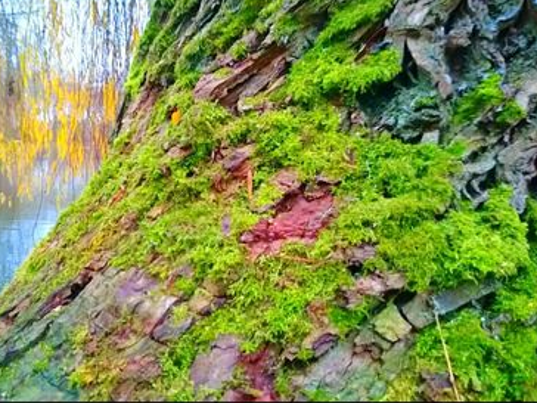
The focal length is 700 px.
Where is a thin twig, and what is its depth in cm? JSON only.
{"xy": [447, 359], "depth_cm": 61.0}
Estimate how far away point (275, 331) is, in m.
0.640
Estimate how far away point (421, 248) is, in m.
0.658
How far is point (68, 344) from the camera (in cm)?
67.0
